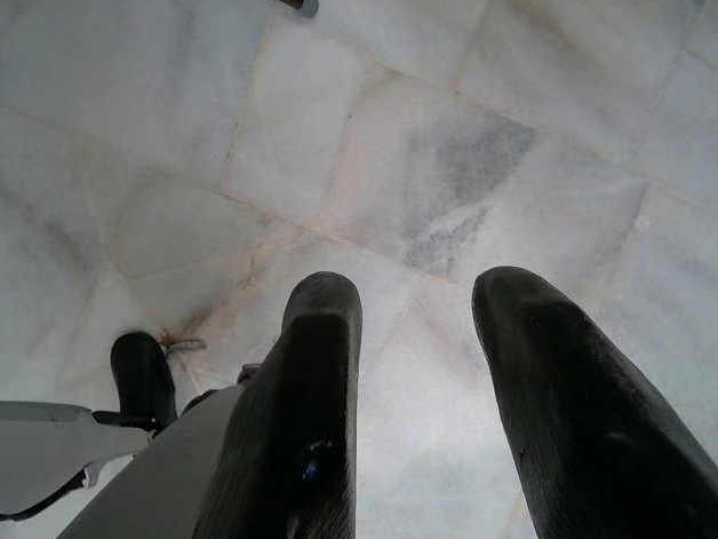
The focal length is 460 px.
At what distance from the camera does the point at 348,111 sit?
0.645 m

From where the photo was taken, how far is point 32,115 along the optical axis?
2.056ft

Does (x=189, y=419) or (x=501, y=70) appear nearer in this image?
(x=189, y=419)

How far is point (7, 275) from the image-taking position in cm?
61.7

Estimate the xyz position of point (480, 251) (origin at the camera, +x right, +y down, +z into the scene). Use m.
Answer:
(0.172, -0.026, 0.650)

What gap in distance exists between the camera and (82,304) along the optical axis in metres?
0.623

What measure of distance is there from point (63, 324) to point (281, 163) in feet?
1.226

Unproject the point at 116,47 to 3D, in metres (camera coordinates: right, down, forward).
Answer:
(-0.343, -0.313, 0.634)

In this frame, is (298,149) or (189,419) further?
(298,149)

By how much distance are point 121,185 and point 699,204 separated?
32.59 inches

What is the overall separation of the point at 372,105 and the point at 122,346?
477 millimetres

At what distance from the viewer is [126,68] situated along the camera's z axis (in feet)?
2.081

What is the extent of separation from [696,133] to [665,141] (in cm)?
4.8

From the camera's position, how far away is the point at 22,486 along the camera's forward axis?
0.351 metres

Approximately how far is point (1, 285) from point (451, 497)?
69.0 centimetres

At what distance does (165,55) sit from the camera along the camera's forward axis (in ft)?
2.090

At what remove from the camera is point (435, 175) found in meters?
0.646

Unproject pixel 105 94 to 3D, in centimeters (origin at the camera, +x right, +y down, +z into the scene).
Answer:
(-35.6, -24.6, 63.2)

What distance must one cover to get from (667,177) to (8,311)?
950mm

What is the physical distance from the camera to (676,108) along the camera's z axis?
66.5 cm
